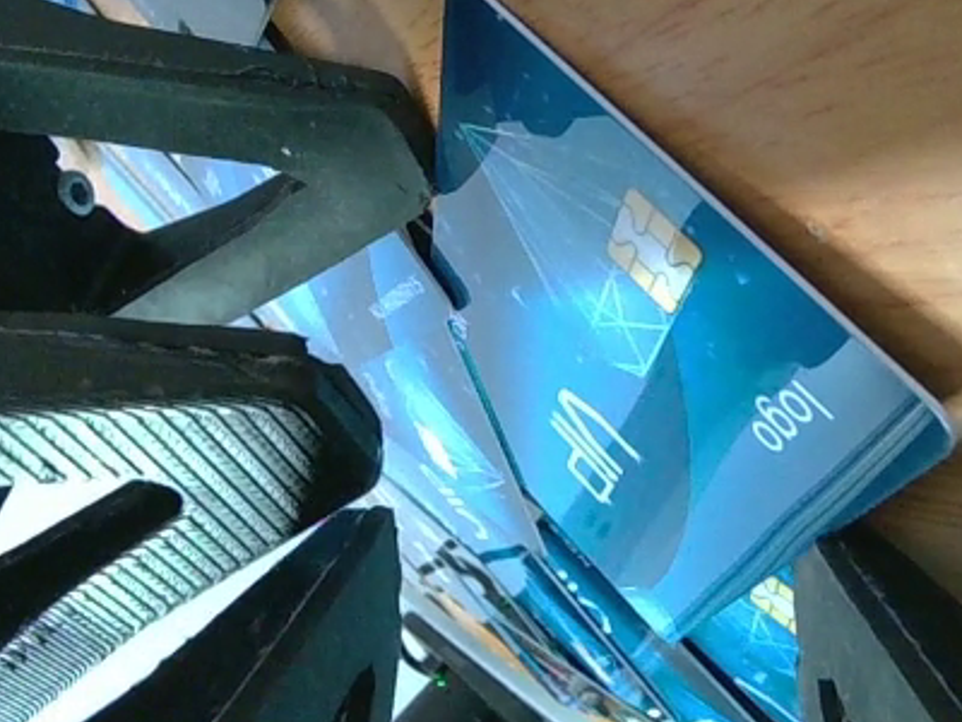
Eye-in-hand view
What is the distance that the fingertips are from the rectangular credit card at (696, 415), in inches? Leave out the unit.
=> 0.7
